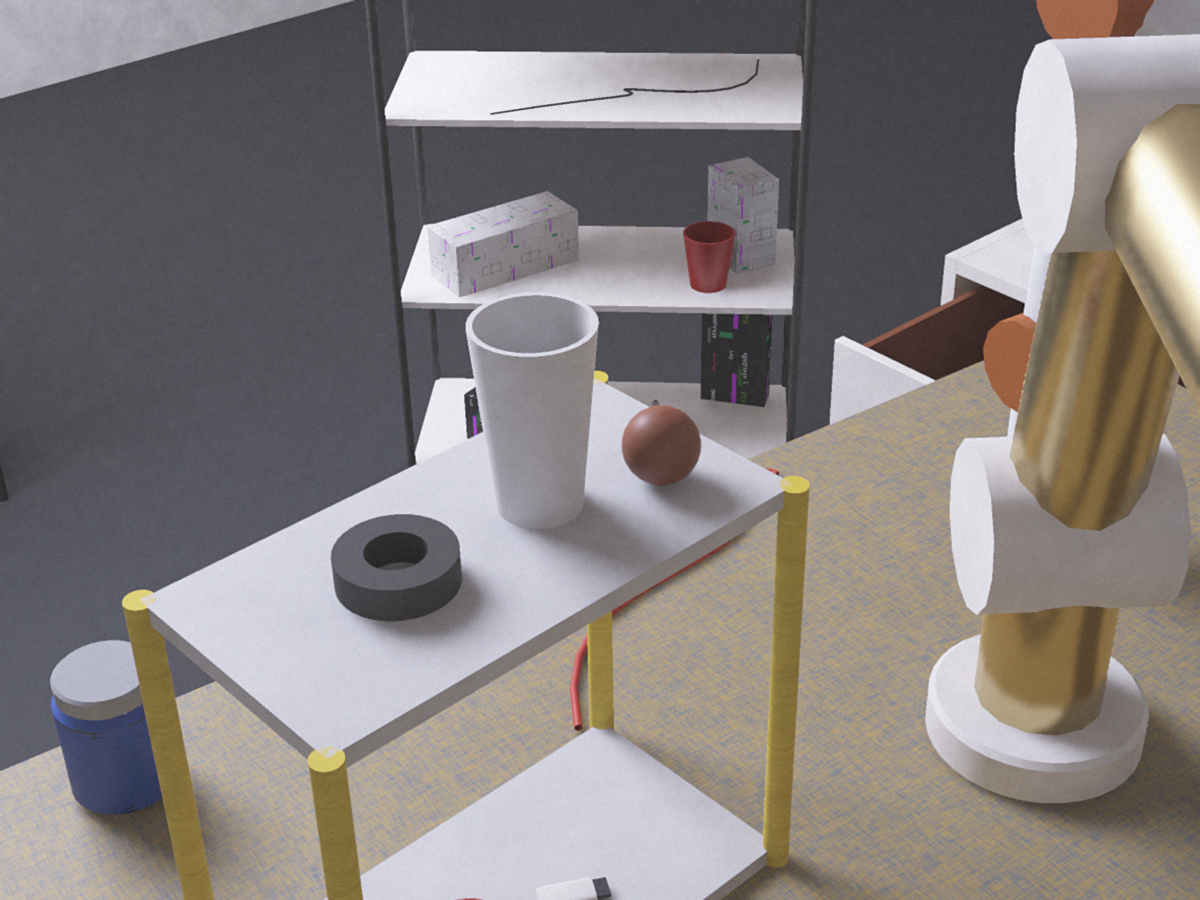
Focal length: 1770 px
Measured from the camera, the ball at [661, 445] is 92.2 cm away.
The depth of pixel [522, 178] is 384.7 cm.
distance from the cup at [535, 402] to the jar at [104, 729] is roughly 40.9 cm
In this image, the depth of the jar at [104, 729] is roughly 109.8 cm.
